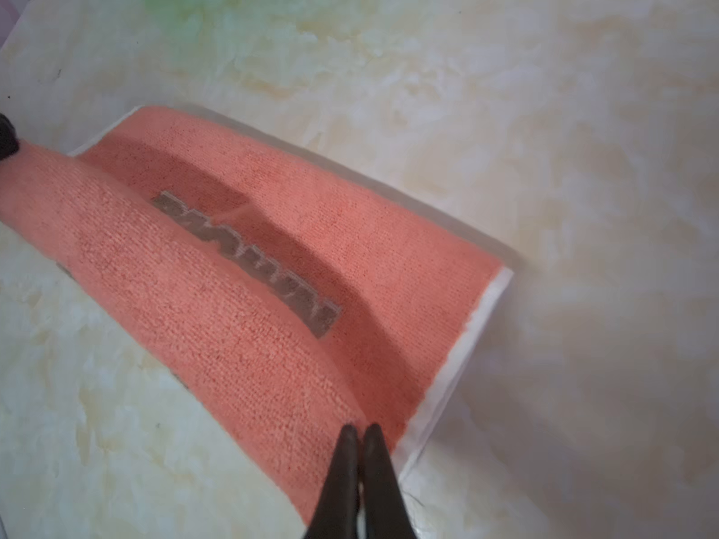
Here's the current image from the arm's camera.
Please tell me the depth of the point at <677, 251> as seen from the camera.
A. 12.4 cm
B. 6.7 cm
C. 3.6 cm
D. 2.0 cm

A.

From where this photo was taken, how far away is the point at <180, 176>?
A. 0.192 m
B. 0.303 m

A.

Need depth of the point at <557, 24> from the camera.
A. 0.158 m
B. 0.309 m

A.

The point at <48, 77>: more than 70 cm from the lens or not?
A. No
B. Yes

A.

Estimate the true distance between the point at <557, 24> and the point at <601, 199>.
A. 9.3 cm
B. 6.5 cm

A.

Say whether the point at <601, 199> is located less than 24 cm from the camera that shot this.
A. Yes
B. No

A.

